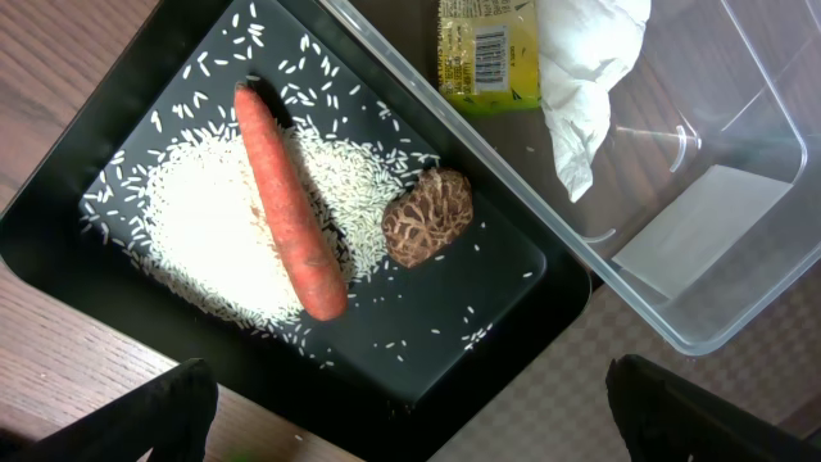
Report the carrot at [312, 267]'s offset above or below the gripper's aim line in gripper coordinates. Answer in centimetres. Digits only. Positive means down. 4.7
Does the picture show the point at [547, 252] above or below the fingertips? Above
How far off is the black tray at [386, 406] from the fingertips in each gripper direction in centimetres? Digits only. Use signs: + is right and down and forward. [-1.9, 18.0, 15.0]
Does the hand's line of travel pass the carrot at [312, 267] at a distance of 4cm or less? No
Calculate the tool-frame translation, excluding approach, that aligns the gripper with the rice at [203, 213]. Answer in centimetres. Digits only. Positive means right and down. [-11.9, 2.3]
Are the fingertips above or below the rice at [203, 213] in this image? Below
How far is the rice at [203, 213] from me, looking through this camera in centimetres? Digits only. 23.6
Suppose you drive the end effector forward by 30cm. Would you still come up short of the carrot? No
